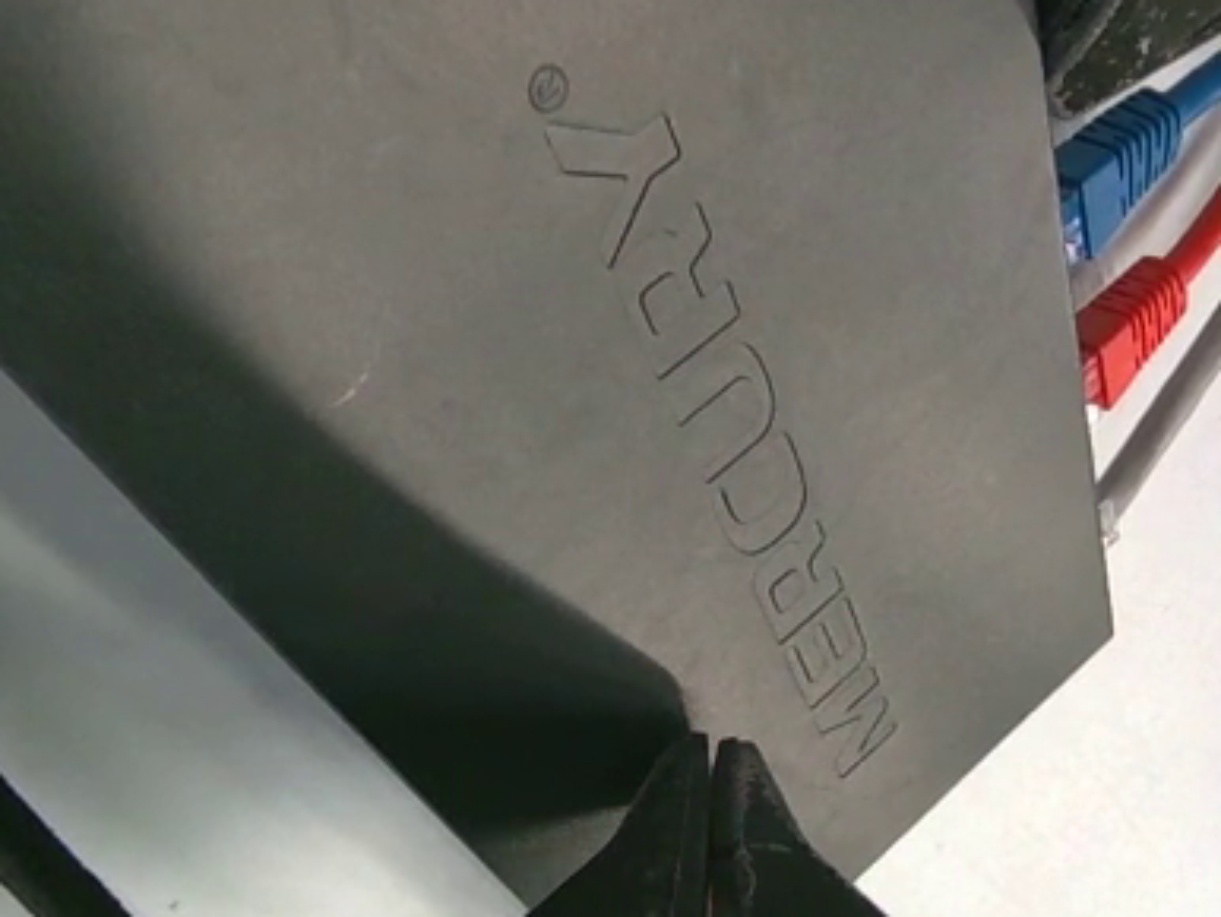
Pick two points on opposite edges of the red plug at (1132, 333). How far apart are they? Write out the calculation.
True size ≈ 1.3 cm
Endpoints: (1090, 301), (1156, 351)
Apparent size = √((1156 - 1090)² + (351 - 301)²) = 83 px
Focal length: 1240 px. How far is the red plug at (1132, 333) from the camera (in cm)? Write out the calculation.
Distance = focal length × true size / apparent size = 1240 × 1.3 / 83 = 19.4 cm
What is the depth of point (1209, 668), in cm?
31.0
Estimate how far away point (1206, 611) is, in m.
0.292
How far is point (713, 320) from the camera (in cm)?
12.2
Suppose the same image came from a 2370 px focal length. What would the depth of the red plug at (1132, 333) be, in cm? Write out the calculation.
Distance = focal length × true size / apparent size = 2370 × 1.3 / 83 = 37.1 cm
